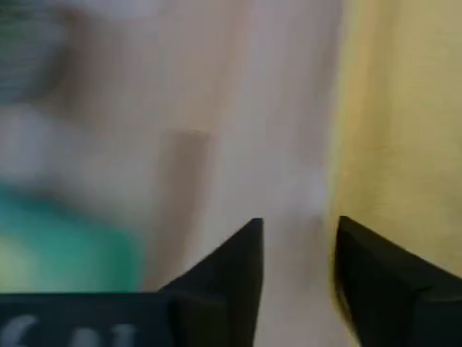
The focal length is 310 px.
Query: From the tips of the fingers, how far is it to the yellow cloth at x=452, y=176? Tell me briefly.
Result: Around 66 millimetres to the yellow cloth at x=452, y=176.
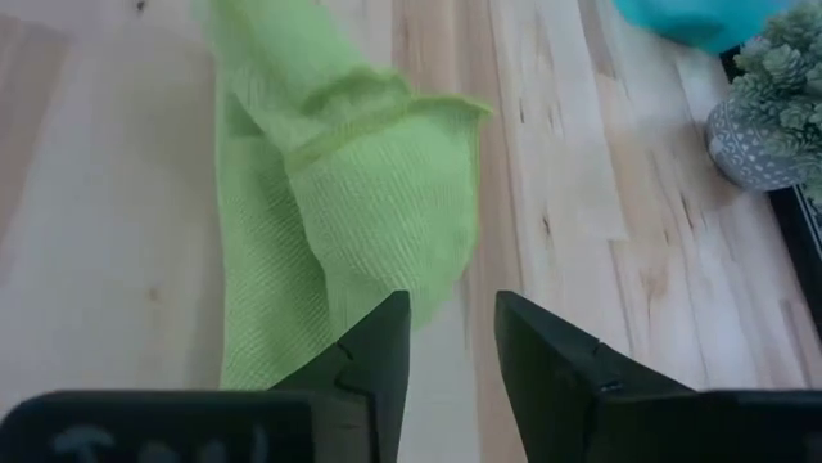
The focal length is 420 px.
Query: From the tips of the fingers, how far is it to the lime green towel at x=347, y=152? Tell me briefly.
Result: Around 52 millimetres to the lime green towel at x=347, y=152.
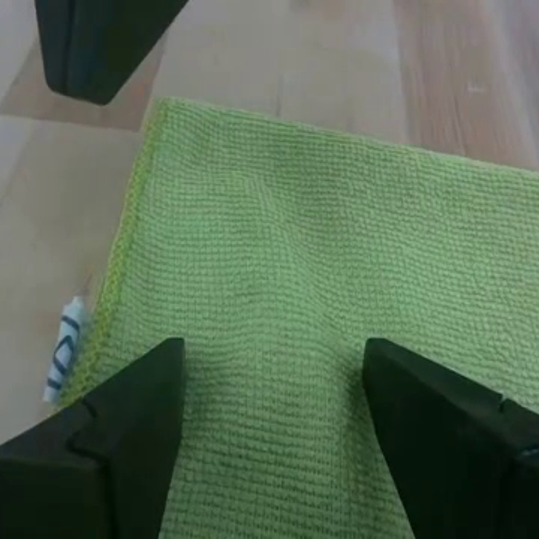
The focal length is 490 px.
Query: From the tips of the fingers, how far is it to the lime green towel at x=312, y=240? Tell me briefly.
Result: Around 39 millimetres to the lime green towel at x=312, y=240.
